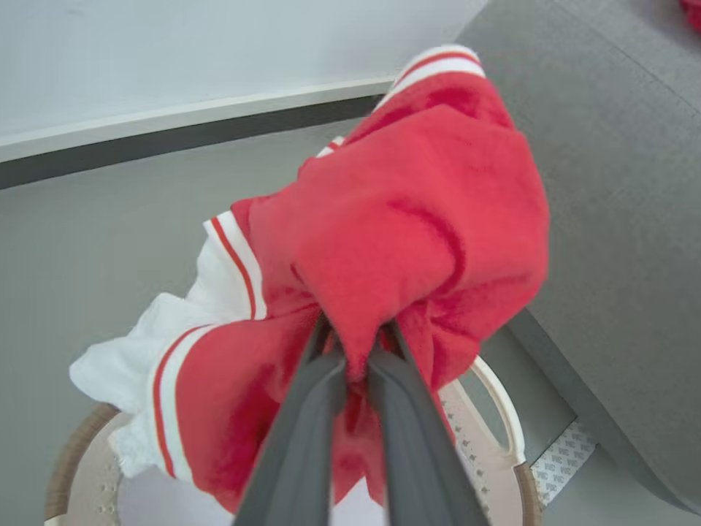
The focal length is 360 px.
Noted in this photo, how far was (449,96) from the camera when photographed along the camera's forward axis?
4.54 inches

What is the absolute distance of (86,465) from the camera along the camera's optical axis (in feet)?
0.700

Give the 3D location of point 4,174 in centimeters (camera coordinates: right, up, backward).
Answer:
(-42.4, 10.9, -42.0)

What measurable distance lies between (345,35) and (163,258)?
42.1 cm

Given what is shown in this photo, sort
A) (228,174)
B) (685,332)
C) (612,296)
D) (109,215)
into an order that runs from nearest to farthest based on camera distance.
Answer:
(685,332)
(612,296)
(109,215)
(228,174)

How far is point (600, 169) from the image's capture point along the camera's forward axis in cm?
29.4

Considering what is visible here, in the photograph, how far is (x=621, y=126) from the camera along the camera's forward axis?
11.03 inches

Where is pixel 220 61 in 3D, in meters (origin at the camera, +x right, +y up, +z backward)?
(-0.174, 0.270, -0.480)

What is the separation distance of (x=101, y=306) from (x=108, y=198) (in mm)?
158

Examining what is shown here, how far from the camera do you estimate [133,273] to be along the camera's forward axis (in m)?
0.411

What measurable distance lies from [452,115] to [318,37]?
51.6cm

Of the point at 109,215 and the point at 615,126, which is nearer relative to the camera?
the point at 615,126

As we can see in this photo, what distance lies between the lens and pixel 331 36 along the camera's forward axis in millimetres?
537

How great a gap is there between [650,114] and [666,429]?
27.3cm

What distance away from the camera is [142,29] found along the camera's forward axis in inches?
15.85

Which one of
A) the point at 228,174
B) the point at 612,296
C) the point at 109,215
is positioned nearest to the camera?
the point at 612,296

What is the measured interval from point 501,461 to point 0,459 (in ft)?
1.394

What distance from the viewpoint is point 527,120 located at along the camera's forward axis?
331 mm

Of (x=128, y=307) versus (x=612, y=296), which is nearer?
(x=612, y=296)

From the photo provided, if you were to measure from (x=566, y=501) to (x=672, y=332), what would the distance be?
24.6cm

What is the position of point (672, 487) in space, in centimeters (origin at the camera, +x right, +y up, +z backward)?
(30.9, -21.5, -31.7)

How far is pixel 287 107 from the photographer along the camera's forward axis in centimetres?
57.8

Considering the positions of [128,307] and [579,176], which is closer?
[579,176]
